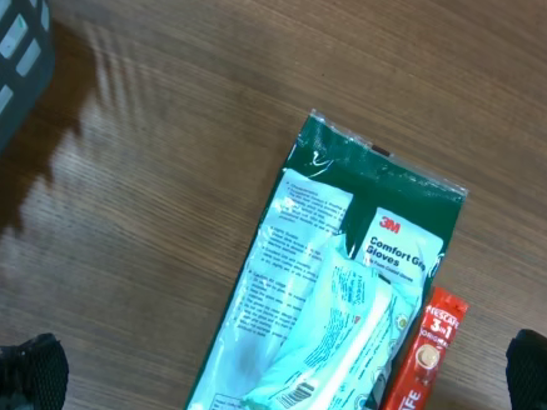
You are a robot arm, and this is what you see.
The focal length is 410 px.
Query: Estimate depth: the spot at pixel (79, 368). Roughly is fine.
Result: Approximately 9 cm.
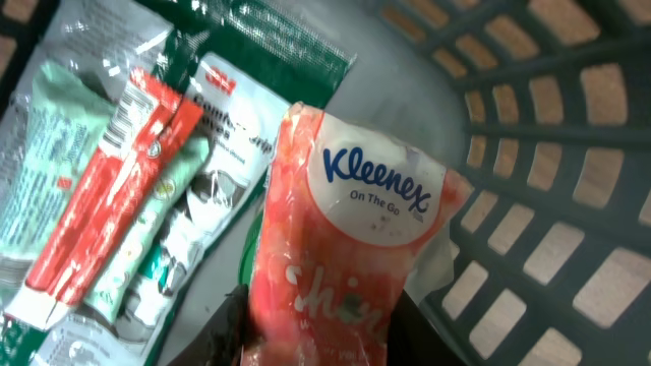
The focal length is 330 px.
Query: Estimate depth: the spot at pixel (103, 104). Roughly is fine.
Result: Approximately 16 cm.
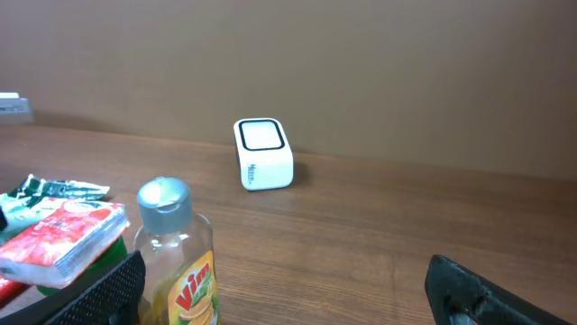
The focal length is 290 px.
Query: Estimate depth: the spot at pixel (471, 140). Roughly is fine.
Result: Approximately 57 cm.
